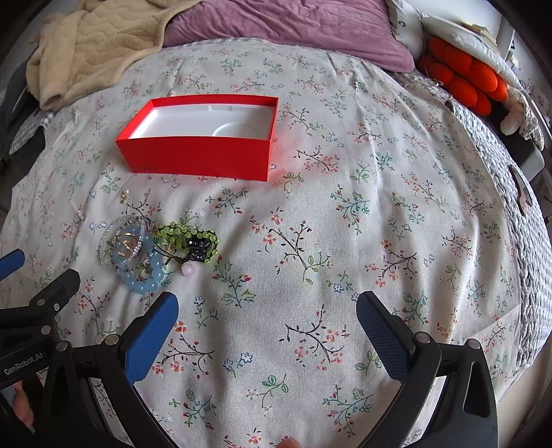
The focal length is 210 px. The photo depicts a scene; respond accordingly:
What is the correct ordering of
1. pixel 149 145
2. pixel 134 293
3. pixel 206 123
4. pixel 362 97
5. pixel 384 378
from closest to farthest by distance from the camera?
pixel 384 378
pixel 134 293
pixel 149 145
pixel 206 123
pixel 362 97

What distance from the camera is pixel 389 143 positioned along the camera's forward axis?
26.8cm

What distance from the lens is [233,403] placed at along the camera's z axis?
125 mm

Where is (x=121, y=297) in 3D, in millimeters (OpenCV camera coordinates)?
(-142, 62, 160)

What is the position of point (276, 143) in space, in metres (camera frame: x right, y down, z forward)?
(0.009, -0.115, 0.258)

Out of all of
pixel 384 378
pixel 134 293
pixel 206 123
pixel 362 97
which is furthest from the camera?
pixel 362 97

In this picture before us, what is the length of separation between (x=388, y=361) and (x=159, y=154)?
258 millimetres

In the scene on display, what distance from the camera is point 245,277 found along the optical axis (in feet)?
0.584

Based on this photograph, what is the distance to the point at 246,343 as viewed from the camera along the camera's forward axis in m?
0.150

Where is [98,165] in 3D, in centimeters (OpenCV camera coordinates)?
(-25.0, -9.8, 22.4)

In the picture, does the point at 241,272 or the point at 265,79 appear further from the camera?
the point at 265,79

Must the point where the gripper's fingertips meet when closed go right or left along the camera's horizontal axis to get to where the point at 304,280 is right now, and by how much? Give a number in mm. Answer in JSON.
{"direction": "right", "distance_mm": 29}

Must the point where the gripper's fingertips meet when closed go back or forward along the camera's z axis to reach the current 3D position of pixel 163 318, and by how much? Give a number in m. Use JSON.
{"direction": "back", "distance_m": 0.042}

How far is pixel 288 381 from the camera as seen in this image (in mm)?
137

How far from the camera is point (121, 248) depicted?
0.185 m

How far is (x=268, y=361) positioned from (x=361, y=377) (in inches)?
3.22

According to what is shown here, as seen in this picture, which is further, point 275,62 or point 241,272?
point 275,62

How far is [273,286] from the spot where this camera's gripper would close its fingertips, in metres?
0.046

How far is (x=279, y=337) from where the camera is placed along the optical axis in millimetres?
153

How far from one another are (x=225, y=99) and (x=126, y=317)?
268 millimetres

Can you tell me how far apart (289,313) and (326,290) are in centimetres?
3.7

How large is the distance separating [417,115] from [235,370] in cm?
49.9

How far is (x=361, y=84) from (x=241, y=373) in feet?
1.589

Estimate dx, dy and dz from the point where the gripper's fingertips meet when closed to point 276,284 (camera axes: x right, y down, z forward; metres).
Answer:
(0.004, 0.007, 0.046)

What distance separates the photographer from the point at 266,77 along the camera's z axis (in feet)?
1.057

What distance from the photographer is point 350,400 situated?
128 millimetres

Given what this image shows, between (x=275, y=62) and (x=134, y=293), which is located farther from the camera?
(x=275, y=62)
